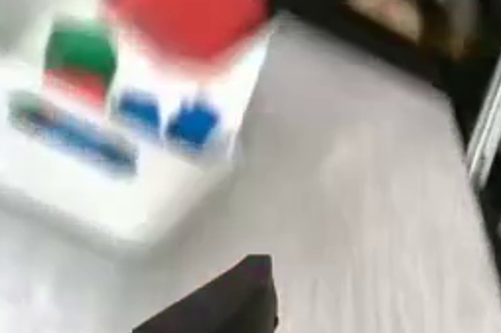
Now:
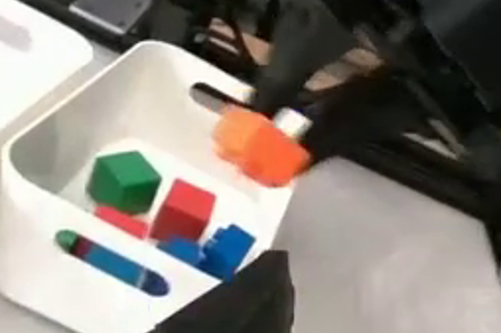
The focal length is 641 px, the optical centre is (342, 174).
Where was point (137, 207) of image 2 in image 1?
[95, 78]
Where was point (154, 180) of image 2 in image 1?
[112, 48]
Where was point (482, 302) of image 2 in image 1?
[448, 183]
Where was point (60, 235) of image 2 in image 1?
[11, 105]
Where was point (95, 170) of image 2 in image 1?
[50, 36]
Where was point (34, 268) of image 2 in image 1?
out of view
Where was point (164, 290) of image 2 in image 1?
[130, 166]
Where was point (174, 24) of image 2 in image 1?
out of view
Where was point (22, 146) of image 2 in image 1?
out of view
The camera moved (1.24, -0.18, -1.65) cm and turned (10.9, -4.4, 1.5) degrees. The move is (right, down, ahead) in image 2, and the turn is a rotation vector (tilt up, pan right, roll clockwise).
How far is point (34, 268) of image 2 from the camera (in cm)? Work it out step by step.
Same point in image 1: out of view, so can't triangulate
Depth by eye ≈ 30.3 cm
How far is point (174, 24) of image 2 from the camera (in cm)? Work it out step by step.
Same point in image 1: out of view, so can't triangulate
Depth by eye ≈ 55.8 cm
